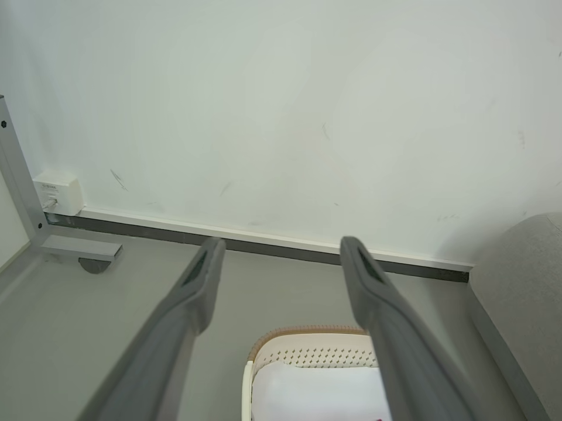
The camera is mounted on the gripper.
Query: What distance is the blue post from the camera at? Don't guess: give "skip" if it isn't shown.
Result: skip
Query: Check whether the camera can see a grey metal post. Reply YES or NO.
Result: YES
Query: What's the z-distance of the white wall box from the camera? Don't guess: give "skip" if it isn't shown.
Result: 66.7 centimetres
